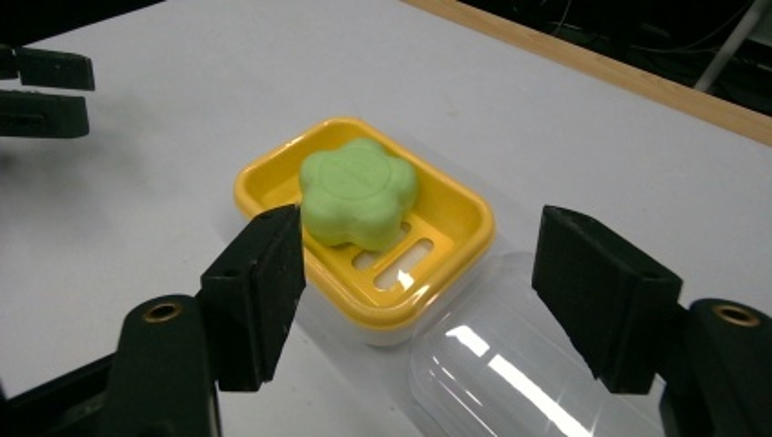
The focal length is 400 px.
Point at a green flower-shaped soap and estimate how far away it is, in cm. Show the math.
Position in the image: (357, 182)
Edges: (303, 194), (416, 194)
Span in pixels = 416 - 303 = 113 px
Real span ≈ 6.0 cm
Depth = focal length · real span / span in pixels = 400 · 6.0 / 113 = 21.2 cm
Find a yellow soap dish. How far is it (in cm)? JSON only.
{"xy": [381, 286], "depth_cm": 21.0}
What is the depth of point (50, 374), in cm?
19.0
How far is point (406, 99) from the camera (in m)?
0.324
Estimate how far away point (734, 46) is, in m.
1.325
